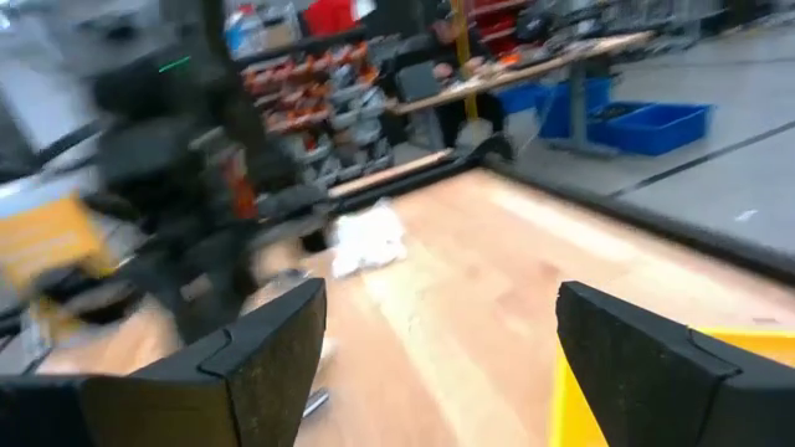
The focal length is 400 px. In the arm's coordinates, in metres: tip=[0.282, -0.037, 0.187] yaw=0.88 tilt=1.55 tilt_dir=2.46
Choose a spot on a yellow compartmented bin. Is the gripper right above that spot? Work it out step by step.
Yellow compartmented bin: at (772, 343)
Where the gripper would land: below the image
Offset right in the image ≈ 0.175 m
Offset up in the image ≈ 0.096 m
Image right, in the arm's axes = (cos(yaw), sin(yaw)) = (cos(0.88), sin(0.88)) = (0.637, 0.771)
Image up, in the arm's axes = (-sin(yaw), cos(yaw)) = (-0.771, 0.637)
Move = offset right × image right + offset up × image up = 0.175 × (0.637, 0.771) + 0.096 × (-0.771, 0.637) = (0.037, 0.196) m
Goal = tip + move = (0.282, -0.037) + (0.037, 0.196) = (0.319, 0.159) m
Length of the move = √(0.037² + 0.196²) = 0.199 m
Lined up (within 0.02 m)? 0.199 ≥ 0.02, so no
